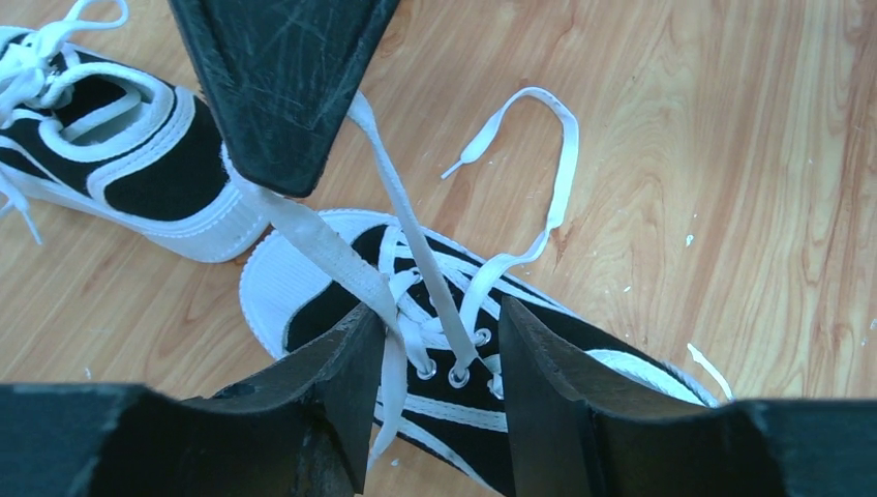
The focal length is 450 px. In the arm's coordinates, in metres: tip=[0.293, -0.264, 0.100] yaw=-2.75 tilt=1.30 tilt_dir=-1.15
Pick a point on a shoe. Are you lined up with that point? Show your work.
Shoe: at (305, 282)
Going straight down, the gripper lands at: (451, 330)
Error right in the picture ≈ -0.069 m
Error up in the picture ≈ 0.026 m
Picture right, in the arm's axes = (cos(yaw), sin(yaw)) = (cos(-2.75), sin(-2.75)) = (-0.924, -0.382)
Picture up, in the arm's axes = (-sin(yaw), cos(yaw)) = (0.382, -0.924)
Move = error right × picture right + error up × picture up = -0.069 × (-0.924, -0.382) + 0.026 × (0.382, -0.924) = (0.074, 0.002) m
Target = tip + move = (0.293, -0.264) + (0.074, 0.002) = (0.367, -0.262) m
Length of the move = √(0.074² + 0.002²) = 0.074 m
Lined up (within 0.02 m)? 0.074 ≥ 0.02, so no
